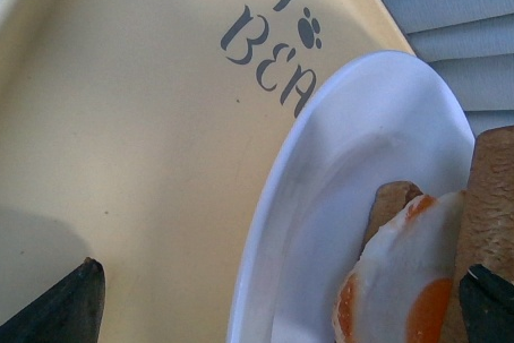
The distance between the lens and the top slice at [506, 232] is 14.4 centimeters.
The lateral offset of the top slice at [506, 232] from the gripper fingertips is 7.9 centimeters right.
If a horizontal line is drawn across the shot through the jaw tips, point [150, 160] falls above it.
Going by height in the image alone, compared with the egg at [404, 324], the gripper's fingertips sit higher.
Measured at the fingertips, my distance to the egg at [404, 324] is 6.9 centimeters.
